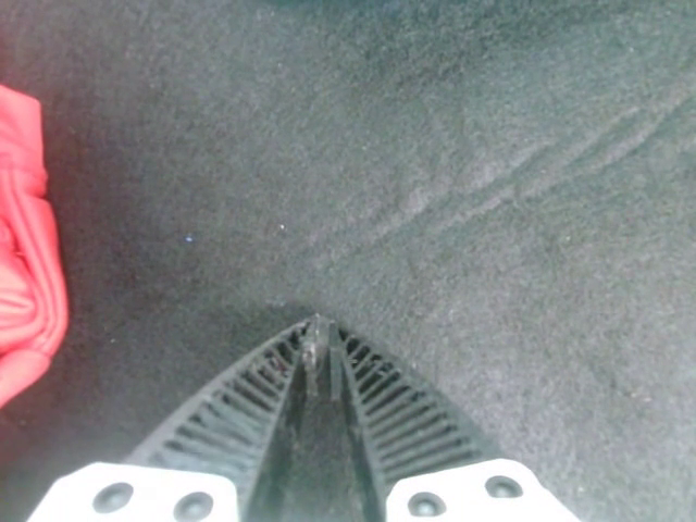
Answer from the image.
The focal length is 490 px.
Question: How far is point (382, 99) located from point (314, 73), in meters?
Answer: 0.022 meters

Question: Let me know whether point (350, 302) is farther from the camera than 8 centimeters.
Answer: yep

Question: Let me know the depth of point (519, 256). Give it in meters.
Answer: 0.134 meters

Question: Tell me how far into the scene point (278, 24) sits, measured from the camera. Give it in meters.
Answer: 0.151 meters

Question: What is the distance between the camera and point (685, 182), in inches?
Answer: 5.1 inches

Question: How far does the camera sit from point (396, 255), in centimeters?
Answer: 13.8 centimeters

